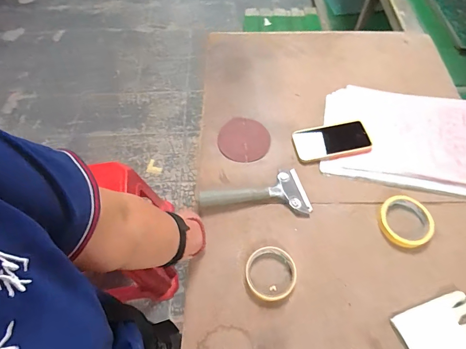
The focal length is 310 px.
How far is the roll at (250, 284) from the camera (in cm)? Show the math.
Edges: (270, 246), (270, 302)
Physical span ≈ 9.7 cm
Span in pixels = 302 - 246 = 56 px
Depth = focal length · physical span / span in pixels = 310 · 9.7 / 56 = 53.7 cm
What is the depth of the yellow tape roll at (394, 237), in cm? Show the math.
Edges: (379, 222), (434, 222)
Physical span ≈ 10.3 cm
Span in pixels = 434 - 379 = 55 px
Depth = focal length · physical span / span in pixels = 310 · 10.3 / 55 = 58.1 cm
